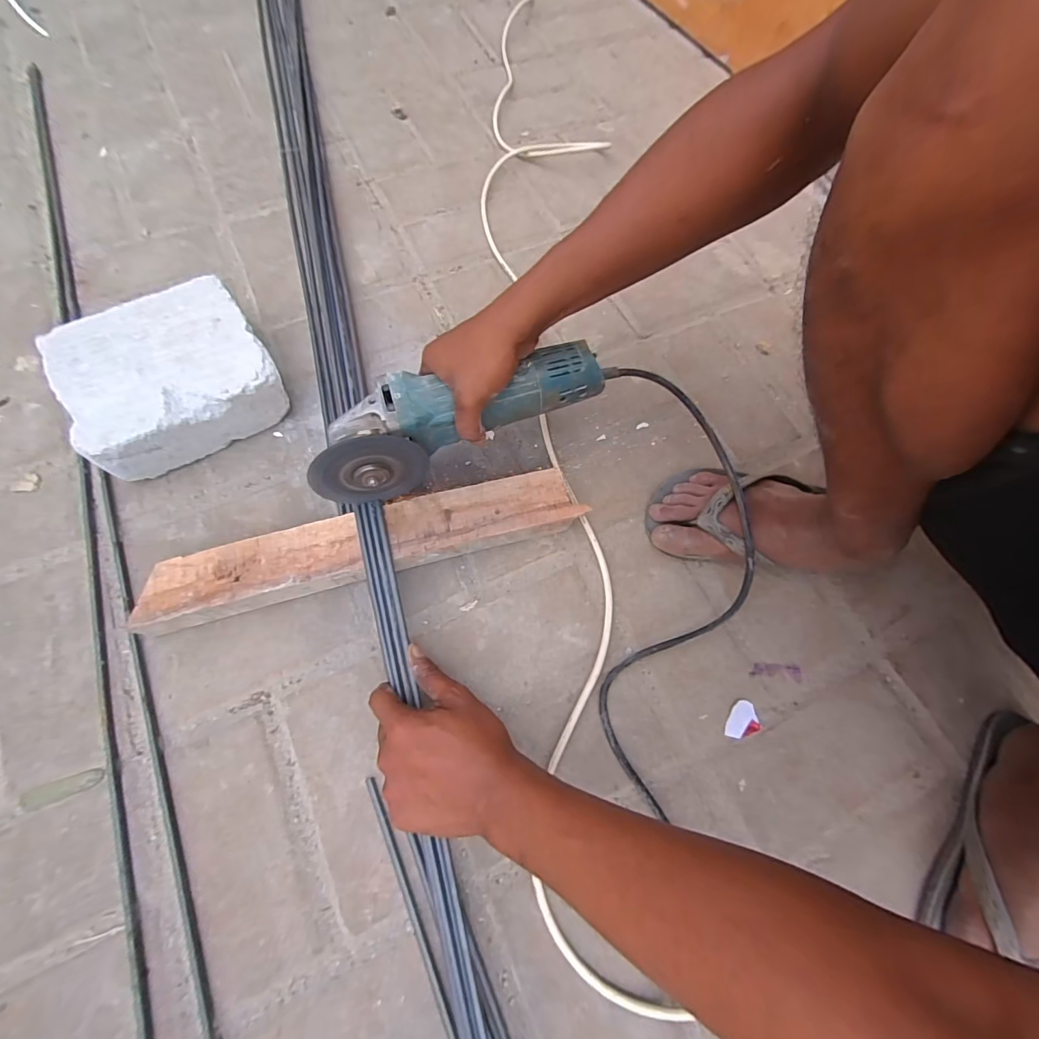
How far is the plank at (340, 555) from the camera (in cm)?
45.7
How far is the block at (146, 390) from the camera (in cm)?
50.1
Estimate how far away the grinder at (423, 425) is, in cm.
43.0
